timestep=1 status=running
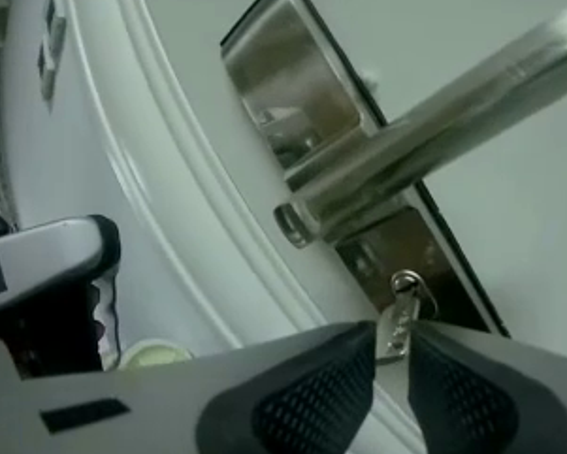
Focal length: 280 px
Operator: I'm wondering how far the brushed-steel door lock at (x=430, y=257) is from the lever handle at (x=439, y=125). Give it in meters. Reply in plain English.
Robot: Roughly 0.094 metres in a straight line.
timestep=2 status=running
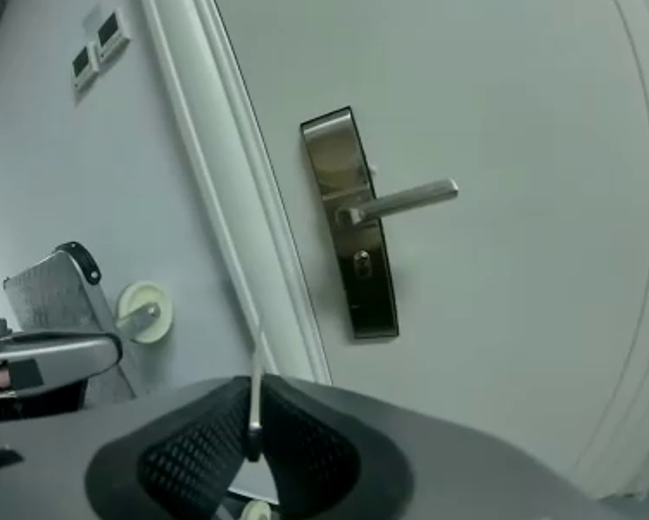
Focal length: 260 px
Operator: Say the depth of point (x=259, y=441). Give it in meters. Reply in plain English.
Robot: It's 0.091 metres away.
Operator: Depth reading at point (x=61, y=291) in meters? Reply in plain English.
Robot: I'd say 0.290 metres.
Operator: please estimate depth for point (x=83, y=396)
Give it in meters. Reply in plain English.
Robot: 0.140 metres from the camera.
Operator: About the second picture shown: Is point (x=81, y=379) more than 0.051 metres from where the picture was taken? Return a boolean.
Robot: True
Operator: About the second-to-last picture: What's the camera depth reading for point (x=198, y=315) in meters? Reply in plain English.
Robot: Approximately 0.360 metres.
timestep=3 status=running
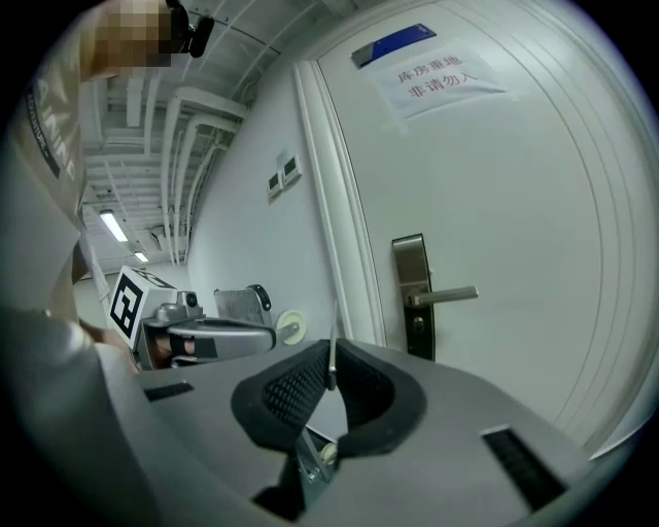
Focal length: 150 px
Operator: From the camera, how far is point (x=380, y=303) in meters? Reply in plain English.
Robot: 0.389 metres from the camera.
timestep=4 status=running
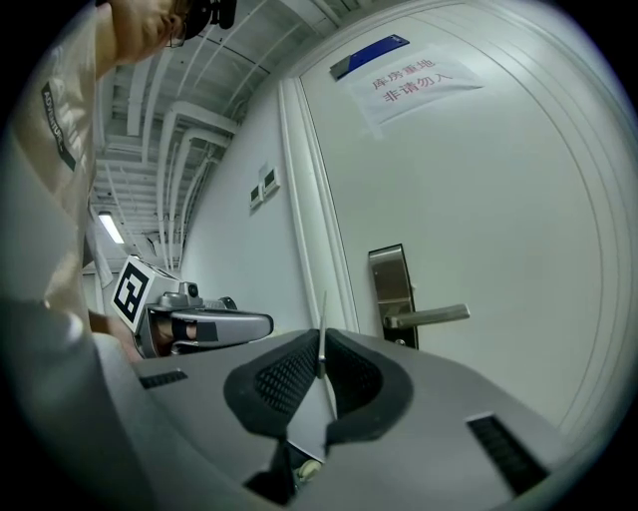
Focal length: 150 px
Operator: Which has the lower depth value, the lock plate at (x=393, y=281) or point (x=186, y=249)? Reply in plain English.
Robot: I'd say the lock plate at (x=393, y=281).
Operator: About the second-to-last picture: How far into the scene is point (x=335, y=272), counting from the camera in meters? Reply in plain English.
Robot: 0.425 metres.
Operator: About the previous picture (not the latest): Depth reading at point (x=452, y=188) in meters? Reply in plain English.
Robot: Somewhere near 0.258 metres.
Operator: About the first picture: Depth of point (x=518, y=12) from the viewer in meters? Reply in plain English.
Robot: 0.072 metres from the camera.
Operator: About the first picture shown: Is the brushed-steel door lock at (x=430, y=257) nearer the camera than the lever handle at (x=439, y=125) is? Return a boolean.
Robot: False
